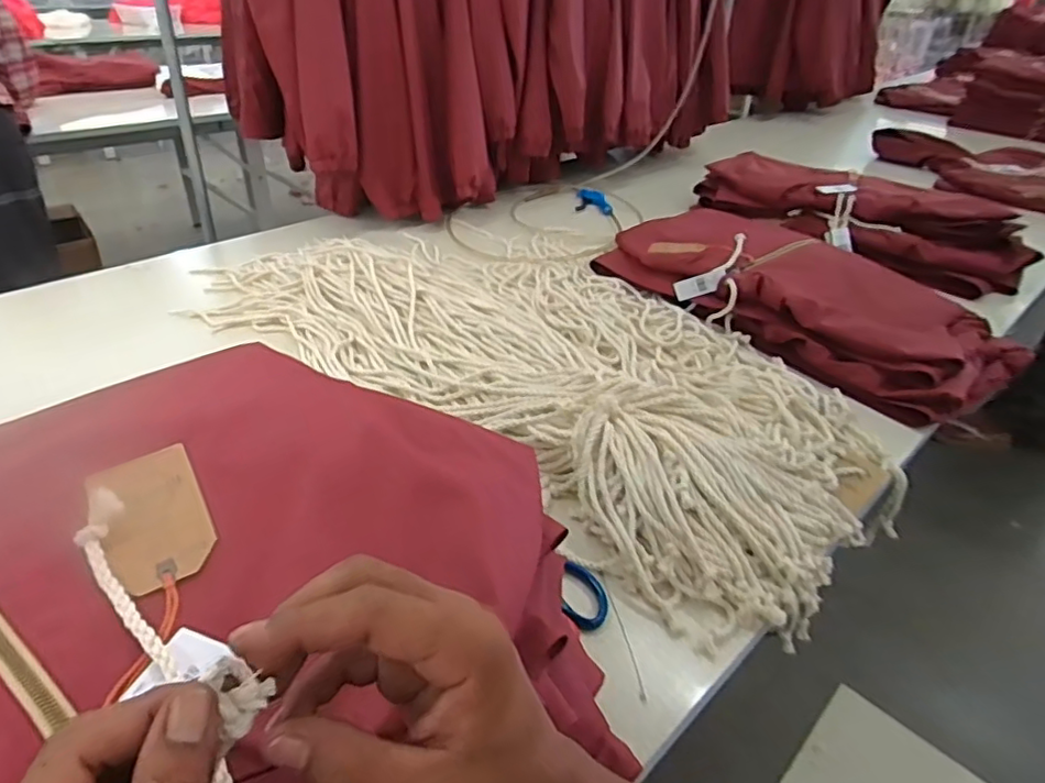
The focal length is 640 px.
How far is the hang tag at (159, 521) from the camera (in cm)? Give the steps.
Endpoints: (135, 459), (181, 580)
Actual span ≈ 7.8 cm
Span in the image = √((181 - 135)² + (580 - 459)²) = 129 px
Distance = focal length · actual span / span in the image = 640 · 7.8 / 129 = 38.7 cm
